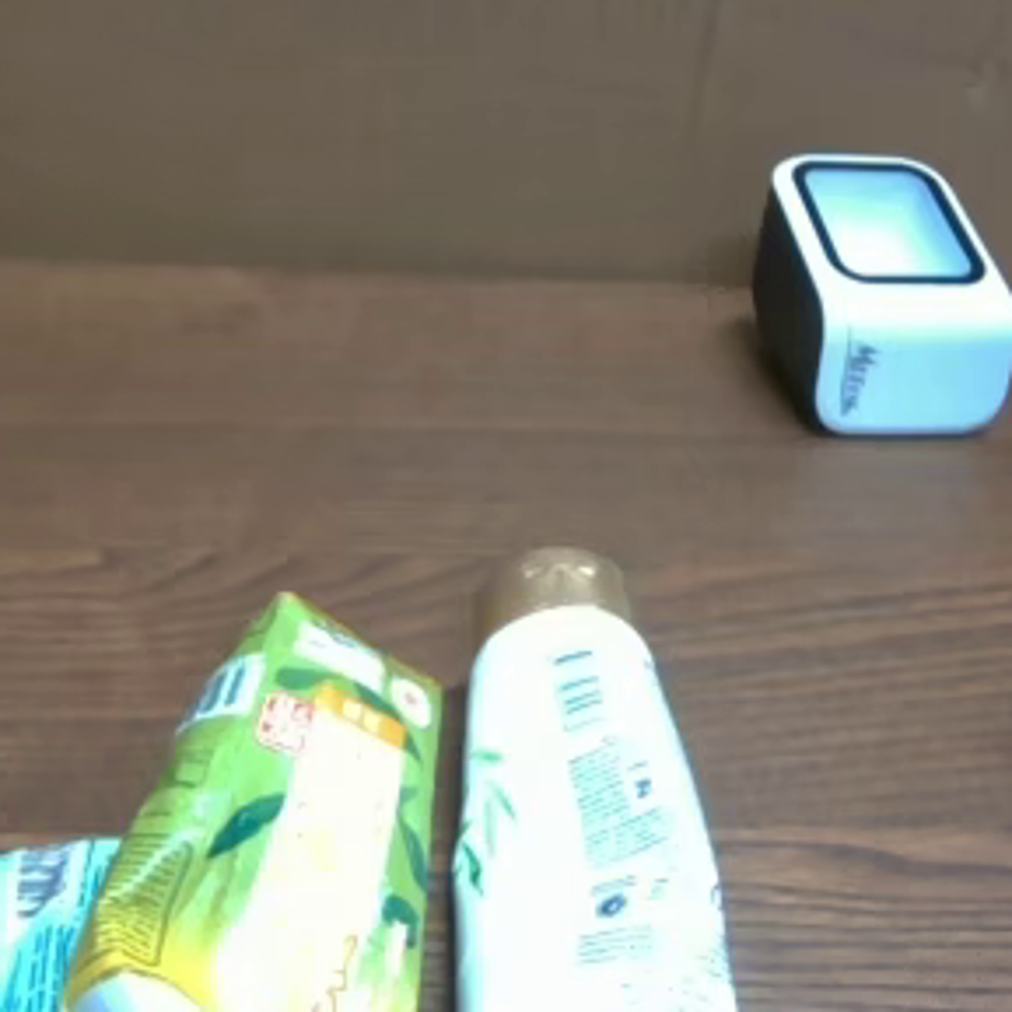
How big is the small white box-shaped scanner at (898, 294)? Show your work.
Actual size ~ 11.0 cm
Opposite edges: (754, 294), (1010, 294)
Size in pixels = 1010 - 754 = 256 px
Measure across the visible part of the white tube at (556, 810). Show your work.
Actual size ~ 5.7 cm
Opposite edges: (464, 813), (699, 807)
Size in pixels = sqrt((699 - 464)**2 + (813 - 807)**2) = 235 px
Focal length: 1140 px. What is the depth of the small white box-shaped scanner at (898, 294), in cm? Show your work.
Depth = focal length * actual size / size in pixels = 1140 * 11.0 / 256 = 49.0 cm
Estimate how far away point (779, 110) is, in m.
0.59
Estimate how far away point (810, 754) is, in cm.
33.5
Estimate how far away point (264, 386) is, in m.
0.51
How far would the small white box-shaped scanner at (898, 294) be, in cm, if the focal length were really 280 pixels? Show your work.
Depth = focal length * actual size / size in pixels = 280 * 11.0 / 256 = 12.0 cm
